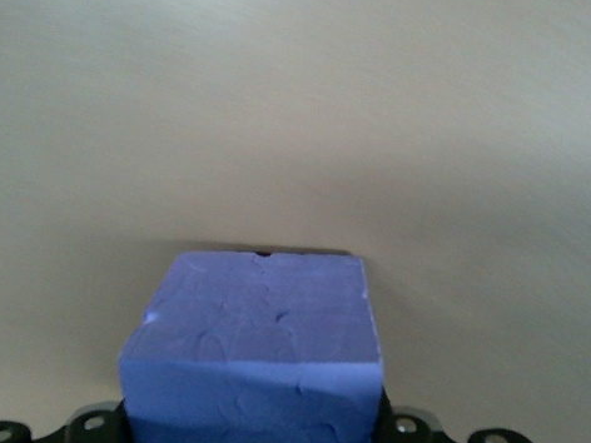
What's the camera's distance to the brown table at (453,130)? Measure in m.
The depth is 0.154 m.
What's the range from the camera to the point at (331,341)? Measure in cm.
11.3 cm, roughly.
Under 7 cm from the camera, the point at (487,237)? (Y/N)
N.
